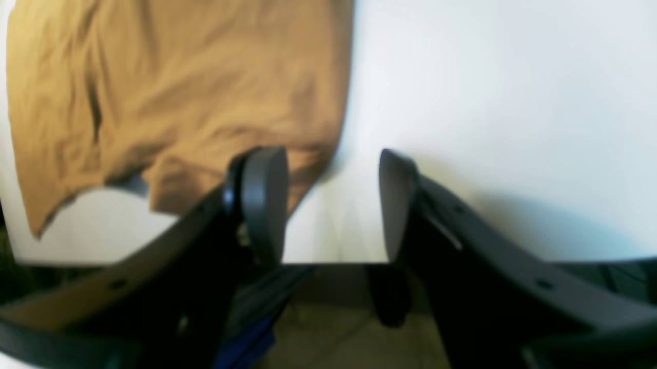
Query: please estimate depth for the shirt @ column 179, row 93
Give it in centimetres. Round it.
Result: about 23 cm
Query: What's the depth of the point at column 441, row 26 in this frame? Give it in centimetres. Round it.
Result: about 14 cm
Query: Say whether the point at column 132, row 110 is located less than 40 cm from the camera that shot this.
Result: yes
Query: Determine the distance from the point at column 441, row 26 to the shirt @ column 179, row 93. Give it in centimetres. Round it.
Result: about 20 cm
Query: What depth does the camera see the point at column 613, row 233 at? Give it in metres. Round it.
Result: about 0.11 m
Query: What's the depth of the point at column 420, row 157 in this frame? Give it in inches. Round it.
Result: about 6 in
